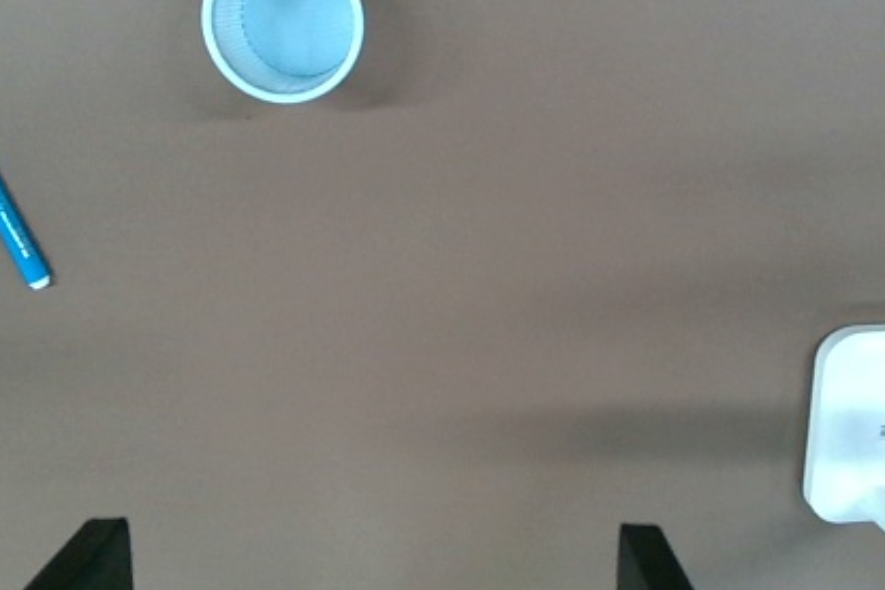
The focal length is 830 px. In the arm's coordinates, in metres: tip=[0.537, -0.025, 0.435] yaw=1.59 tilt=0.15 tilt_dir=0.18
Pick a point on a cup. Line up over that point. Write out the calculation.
Cup: at (285, 20)
Where the gripper would land: (401, 166)
Offset right in the picture ≈ -0.075 m
Offset up in the picture ≈ 0.100 m
Picture right, in the arm's axes = (cos(yaw), sin(yaw)) = (cos(1.59), sin(1.59)) = (-0.019, 1.000)
Picture up, in the arm's axes = (-sin(yaw), cos(yaw)) = (-1.000, -0.019)
Move = offset right * picture right + offset up * picture up = -0.075 * (-0.019, 1.000) + 0.100 * (-1.000, -0.019) = (-0.099, -0.077) m
Goal = tip + move = (0.537, -0.025) + (-0.099, -0.077) = (0.438, -0.102) m
Length of the move = sqrt((-0.099)^2 + (-0.077)^2) = 0.125 m
Lined up to begin with (within 0.02 m)? 0.125 >= 0.02, so no
